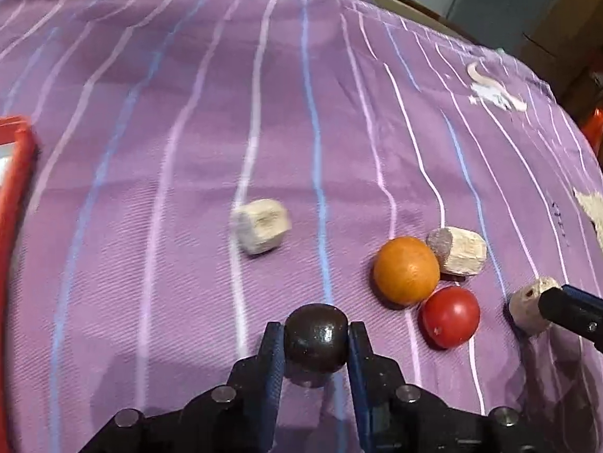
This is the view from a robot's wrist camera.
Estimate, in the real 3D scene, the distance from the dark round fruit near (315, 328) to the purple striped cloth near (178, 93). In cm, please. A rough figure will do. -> Approximately 19 cm.
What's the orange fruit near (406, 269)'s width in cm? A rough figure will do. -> Approximately 3 cm.
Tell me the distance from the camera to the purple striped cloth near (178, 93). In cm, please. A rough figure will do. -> Approximately 19 cm.
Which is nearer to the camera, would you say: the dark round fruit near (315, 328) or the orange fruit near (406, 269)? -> The dark round fruit.
